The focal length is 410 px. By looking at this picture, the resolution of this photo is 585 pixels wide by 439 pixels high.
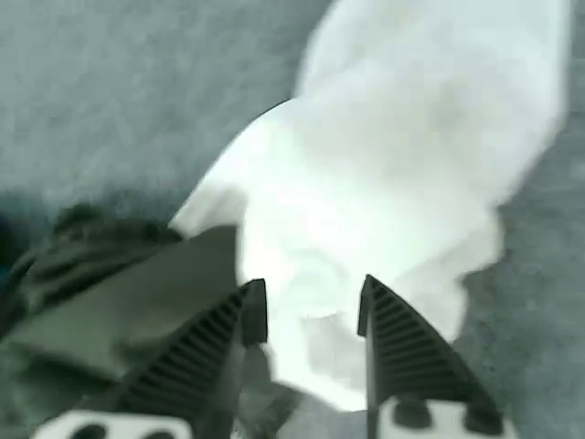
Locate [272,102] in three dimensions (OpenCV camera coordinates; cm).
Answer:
(-1.0, -6.9, 23.9)

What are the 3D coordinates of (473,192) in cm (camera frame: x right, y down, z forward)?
(9.8, -1.5, 22.1)

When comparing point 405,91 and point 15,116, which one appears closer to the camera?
point 405,91

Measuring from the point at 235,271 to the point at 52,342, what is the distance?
82mm

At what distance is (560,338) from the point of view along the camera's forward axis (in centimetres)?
24.2

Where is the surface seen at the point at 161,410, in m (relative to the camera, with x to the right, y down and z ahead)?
(-0.025, 0.037, 0.082)

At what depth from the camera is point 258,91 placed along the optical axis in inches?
9.42

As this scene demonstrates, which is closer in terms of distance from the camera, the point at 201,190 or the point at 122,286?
the point at 122,286

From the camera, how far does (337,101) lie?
22.7 cm

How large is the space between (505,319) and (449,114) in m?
0.12

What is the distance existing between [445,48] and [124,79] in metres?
0.18

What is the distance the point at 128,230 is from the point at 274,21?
0.14 m

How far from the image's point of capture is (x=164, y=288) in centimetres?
18.0

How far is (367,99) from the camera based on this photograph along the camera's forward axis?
226 mm

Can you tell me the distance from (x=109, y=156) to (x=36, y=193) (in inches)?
2.14

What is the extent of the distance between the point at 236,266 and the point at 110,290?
0.06m

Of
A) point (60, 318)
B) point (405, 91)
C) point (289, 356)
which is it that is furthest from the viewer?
point (405, 91)

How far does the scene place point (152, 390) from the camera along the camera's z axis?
0.279 feet

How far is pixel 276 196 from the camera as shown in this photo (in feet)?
0.74

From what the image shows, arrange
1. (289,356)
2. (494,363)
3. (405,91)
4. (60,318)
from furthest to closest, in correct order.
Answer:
(494,363) > (405,91) > (289,356) > (60,318)

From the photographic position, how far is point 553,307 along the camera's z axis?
24.0 centimetres

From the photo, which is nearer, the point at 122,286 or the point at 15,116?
the point at 122,286

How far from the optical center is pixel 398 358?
0.09 metres
